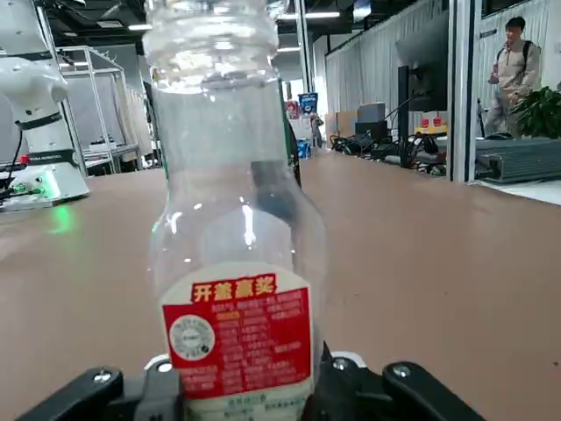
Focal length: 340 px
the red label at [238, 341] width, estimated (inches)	1.6
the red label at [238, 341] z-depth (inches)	3.7
